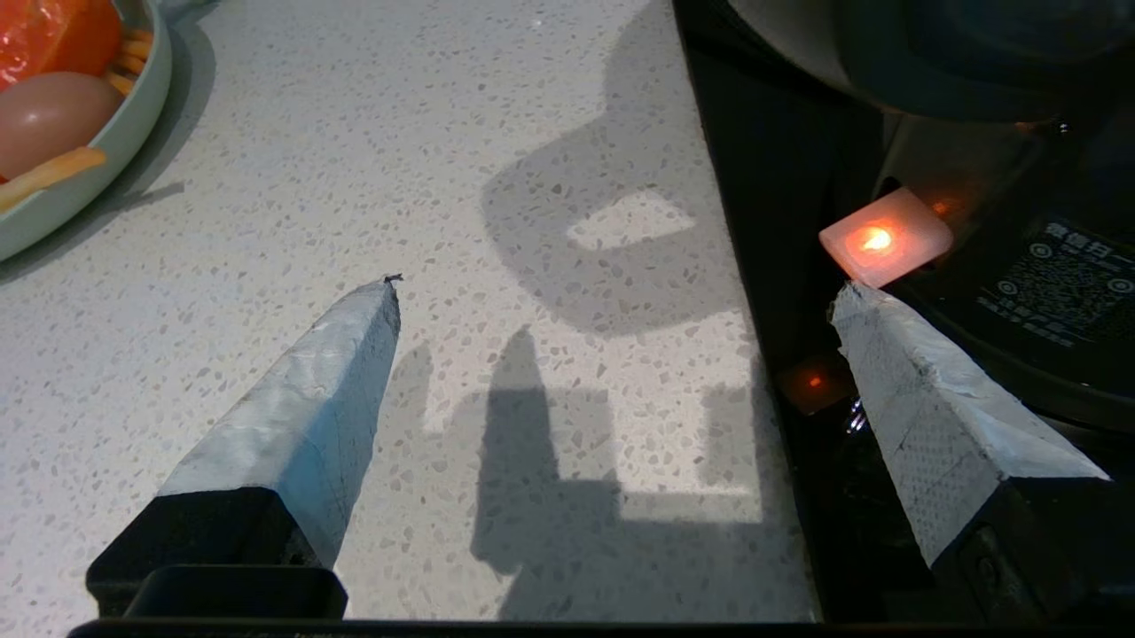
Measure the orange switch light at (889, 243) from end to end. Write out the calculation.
True size ≈ 1.7 cm
Endpoints: (868, 204), (905, 273)
Size in pixels = √((905 − 868)² + (273 − 204)²) = 78 px
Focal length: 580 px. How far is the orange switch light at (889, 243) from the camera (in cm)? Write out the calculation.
Depth = focal length × true size / size in pixels = 580 × 1.7 / 78 = 12.6 cm
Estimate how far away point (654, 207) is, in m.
0.203
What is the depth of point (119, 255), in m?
0.248
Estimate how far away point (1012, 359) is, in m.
0.133
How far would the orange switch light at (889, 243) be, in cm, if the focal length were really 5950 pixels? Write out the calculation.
Depth = focal length × true size / size in pixels = 5950 × 1.7 / 78 = 129.7 cm
